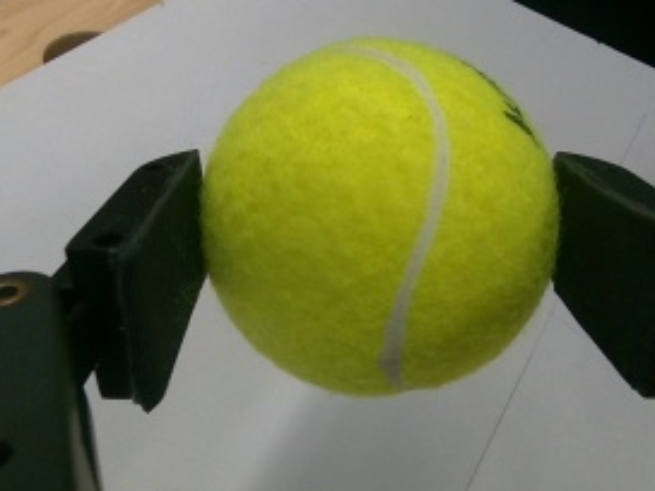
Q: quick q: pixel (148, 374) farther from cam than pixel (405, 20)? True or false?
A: False
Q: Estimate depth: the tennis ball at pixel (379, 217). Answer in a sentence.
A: The z-distance from the camera to the tennis ball at pixel (379, 217) is 6.6 centimeters.
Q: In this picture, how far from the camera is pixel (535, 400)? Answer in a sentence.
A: The depth of pixel (535, 400) is 22.0 centimeters.
